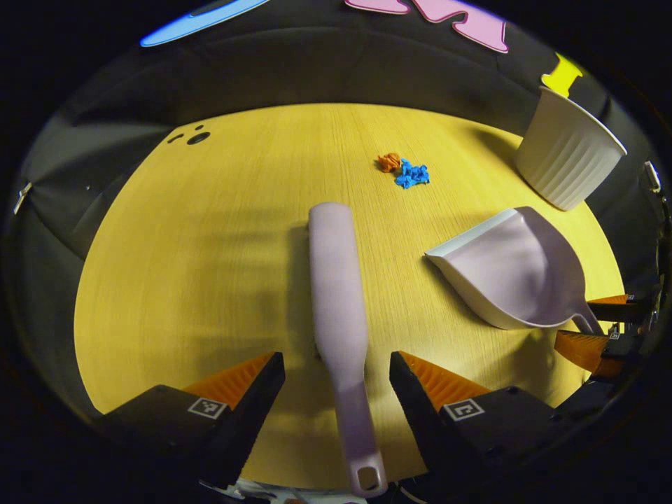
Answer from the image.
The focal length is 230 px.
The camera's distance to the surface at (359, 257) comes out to 22.2 centimetres.
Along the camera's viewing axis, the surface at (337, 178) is 27.5 centimetres out.
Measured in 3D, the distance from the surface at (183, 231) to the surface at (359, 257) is 21.5 centimetres.
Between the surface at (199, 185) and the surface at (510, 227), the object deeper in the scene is the surface at (199, 185).
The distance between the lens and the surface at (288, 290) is 20.3 centimetres.
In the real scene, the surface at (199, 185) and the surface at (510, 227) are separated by 43.9 centimetres, point to point.
